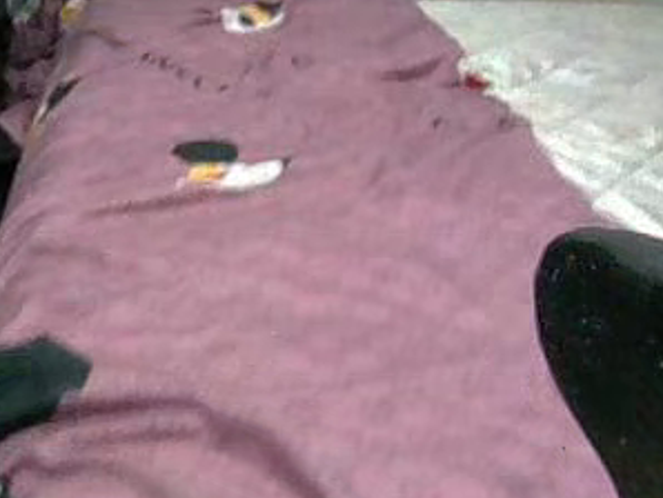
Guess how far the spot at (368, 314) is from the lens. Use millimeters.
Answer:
522 millimeters
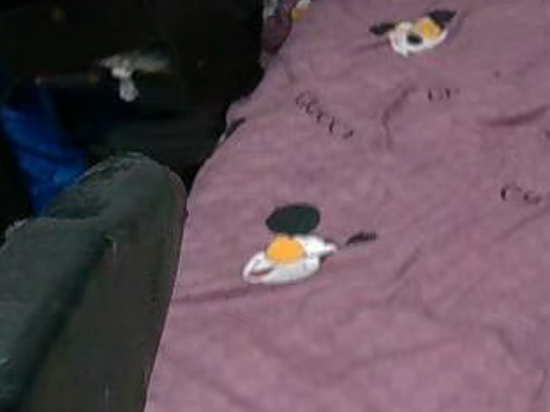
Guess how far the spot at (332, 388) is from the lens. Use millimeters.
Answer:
554 millimeters
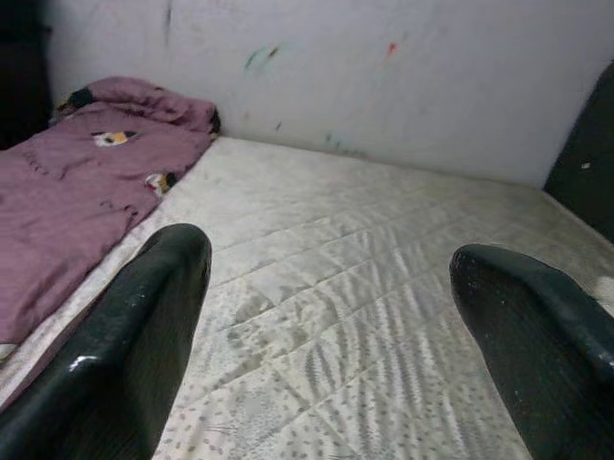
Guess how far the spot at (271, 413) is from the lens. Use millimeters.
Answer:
508 millimeters
